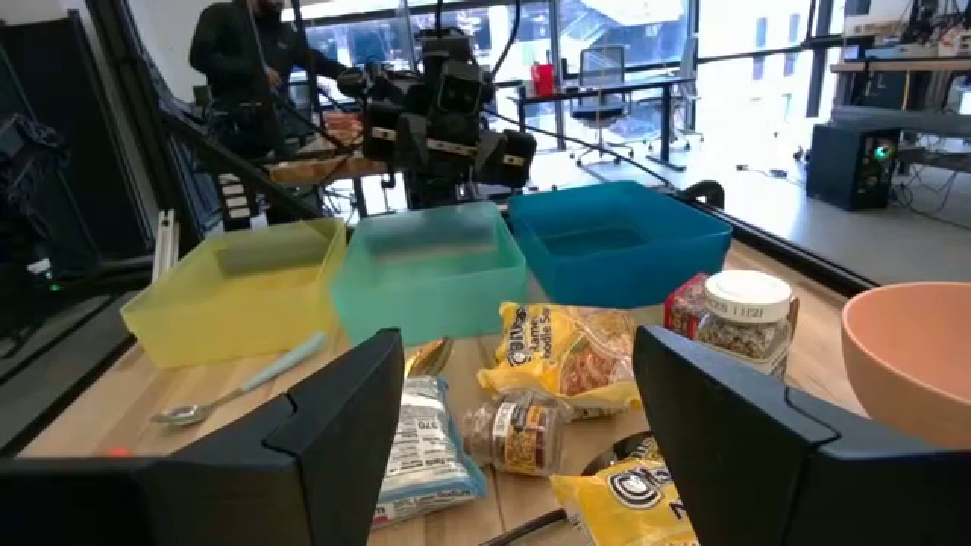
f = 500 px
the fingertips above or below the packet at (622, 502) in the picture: above
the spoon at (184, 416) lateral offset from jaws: left 252 mm
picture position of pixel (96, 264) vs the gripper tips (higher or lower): higher
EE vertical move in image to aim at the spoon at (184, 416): down
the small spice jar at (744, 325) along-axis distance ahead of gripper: 146 mm
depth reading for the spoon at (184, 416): 396 mm
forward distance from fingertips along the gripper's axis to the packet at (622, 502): 64 mm
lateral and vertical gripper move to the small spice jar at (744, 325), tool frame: right 132 mm, then down 67 mm
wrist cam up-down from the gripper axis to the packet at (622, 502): down 108 mm
